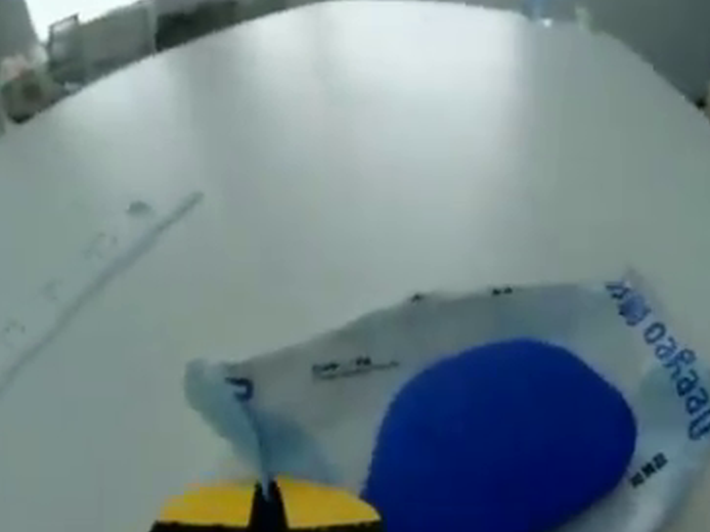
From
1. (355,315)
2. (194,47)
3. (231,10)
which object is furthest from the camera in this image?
(231,10)

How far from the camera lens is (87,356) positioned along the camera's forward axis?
16.6 cm

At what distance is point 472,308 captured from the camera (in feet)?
0.540

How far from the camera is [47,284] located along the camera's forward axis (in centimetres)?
20.9

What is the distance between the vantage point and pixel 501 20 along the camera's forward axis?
1063 millimetres

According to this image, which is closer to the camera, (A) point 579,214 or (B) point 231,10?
(A) point 579,214

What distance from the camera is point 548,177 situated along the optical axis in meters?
0.288

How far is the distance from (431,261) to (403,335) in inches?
2.76

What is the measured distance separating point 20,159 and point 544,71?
0.776 metres

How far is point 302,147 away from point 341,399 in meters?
0.239

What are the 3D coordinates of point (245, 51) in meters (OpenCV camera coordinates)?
(-0.185, -0.410, 0.693)

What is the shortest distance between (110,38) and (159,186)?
7.384 ft

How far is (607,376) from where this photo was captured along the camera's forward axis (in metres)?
0.144

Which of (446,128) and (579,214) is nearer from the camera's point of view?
(579,214)

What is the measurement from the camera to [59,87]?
1.855 metres

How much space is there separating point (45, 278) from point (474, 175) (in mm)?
301

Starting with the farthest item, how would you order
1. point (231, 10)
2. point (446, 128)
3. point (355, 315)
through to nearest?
1. point (231, 10)
2. point (446, 128)
3. point (355, 315)

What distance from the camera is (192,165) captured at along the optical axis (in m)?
0.315

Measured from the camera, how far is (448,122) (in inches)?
14.28

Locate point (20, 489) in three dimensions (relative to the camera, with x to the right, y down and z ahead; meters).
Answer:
(-0.133, 0.092, 0.110)

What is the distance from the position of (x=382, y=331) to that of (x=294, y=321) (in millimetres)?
48

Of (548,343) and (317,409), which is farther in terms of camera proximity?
(548,343)

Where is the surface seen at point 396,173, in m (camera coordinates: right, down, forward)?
(0.030, -0.065, 0.287)
